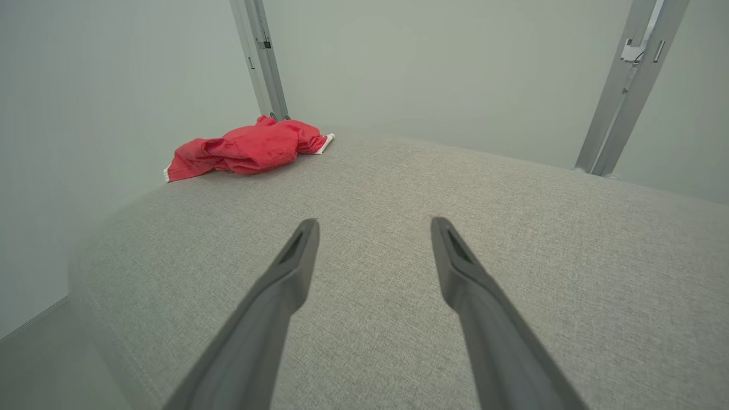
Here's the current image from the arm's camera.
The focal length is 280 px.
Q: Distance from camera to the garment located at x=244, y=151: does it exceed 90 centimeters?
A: No
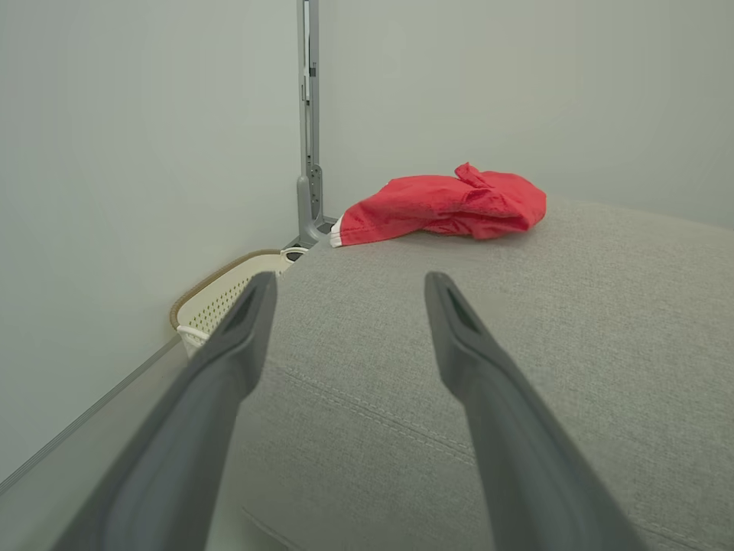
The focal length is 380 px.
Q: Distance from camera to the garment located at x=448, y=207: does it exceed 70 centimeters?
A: No
